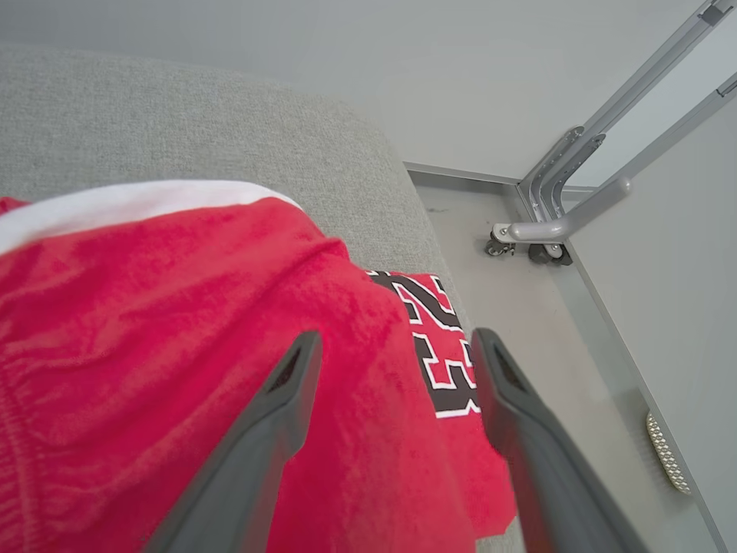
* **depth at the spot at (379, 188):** 26.9 cm
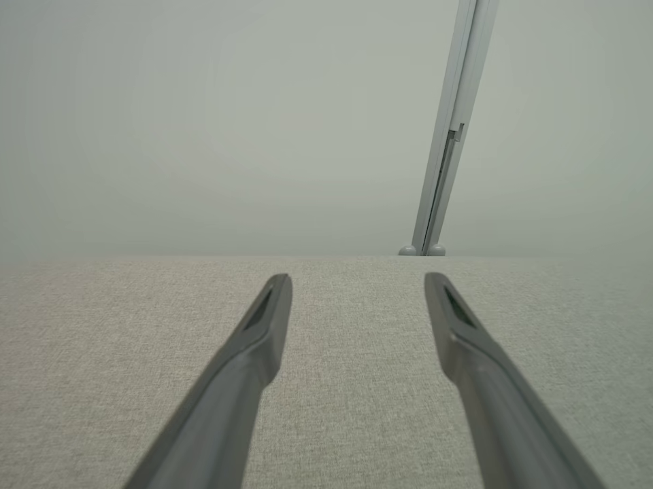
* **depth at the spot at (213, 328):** 27.6 cm
